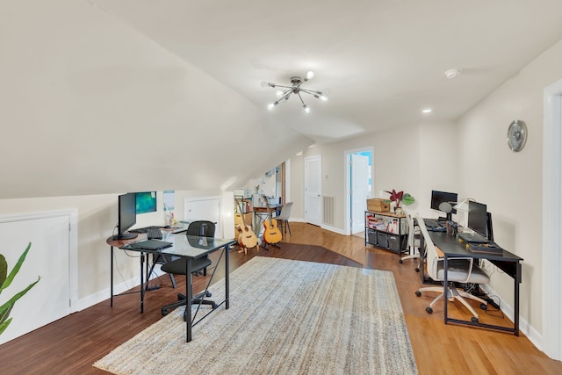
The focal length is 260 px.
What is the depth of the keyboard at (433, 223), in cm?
385.4
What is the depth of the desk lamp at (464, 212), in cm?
323.0
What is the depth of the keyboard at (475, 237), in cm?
276.0
